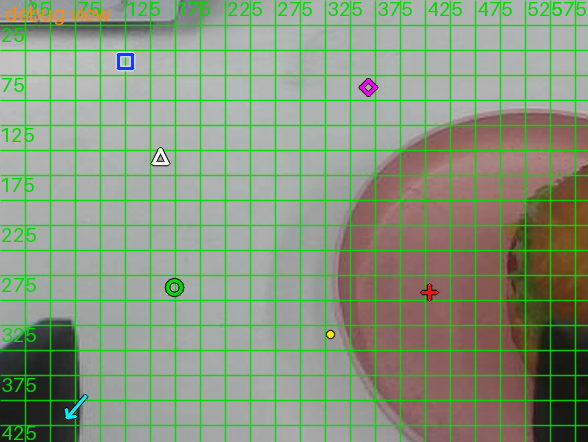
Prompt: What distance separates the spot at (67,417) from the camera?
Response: 116 millimetres

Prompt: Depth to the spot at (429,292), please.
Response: 398 millimetres

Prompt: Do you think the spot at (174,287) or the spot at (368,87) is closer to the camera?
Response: The spot at (174,287)

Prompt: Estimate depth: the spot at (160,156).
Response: 470 millimetres

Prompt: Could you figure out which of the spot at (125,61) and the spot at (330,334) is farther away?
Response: The spot at (125,61)

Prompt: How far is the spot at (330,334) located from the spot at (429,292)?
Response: 53 millimetres

